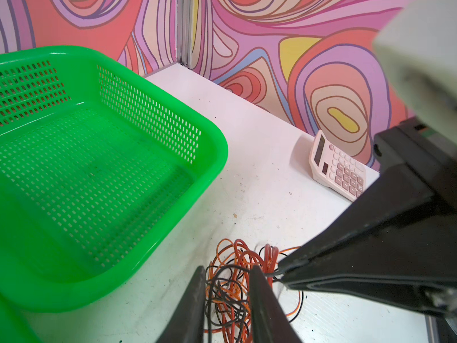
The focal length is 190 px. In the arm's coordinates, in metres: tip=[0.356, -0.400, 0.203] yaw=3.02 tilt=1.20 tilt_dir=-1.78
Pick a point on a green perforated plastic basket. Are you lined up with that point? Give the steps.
Green perforated plastic basket: at (86, 160)
Where the gripper would land if lowered vertically: (194, 322)
Gap right in the image ≈ -0.204 m
Gap up in the image ≈ 0.205 m
Image right, in the arm's axes = (cos(yaw), sin(yaw)) = (cos(3.02), sin(3.02)) = (-0.993, 0.121)
Image up, in the arm's axes = (-sin(yaw), cos(yaw)) = (-0.121, -0.993)
Move = gap right × image right + gap up × image up = -0.204 × (-0.993, 0.121) + 0.205 × (-0.121, -0.993) = (0.178, -0.228) m
Goal = tip + move = (0.356, -0.400) + (0.178, -0.228) = (0.534, -0.628) m
Distance to move = √(0.178² + (-0.228)²) = 0.289 m
Lined up (within 0.02 m)? 0.289 ≥ 0.02, so no
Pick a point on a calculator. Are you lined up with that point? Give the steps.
Calculator: at (337, 170)
Where the gripper would land if lowered vertically: (194, 322)
Gap right in the image ≈ 0.281 m
Gap up in the image ≈ 0.246 m
Image right, in the arm's axes = (cos(yaw), sin(yaw)) = (cos(3.02), sin(3.02)) = (-0.993, 0.121)
Image up, in the arm's axes = (-sin(yaw), cos(yaw)) = (-0.121, -0.993)
Move = gap right × image right + gap up × image up = 0.281 × (-0.993, 0.121) + 0.246 × (-0.121, -0.993) = (-0.309, -0.210) m
Goal = tip + move = (0.356, -0.400) + (-0.309, -0.210) = (0.047, -0.610) m
Distance to move = √((-0.309)² + (-0.210)²) = 0.374 m
Lined up (within 0.02 m)? 0.374 ≥ 0.02, so no
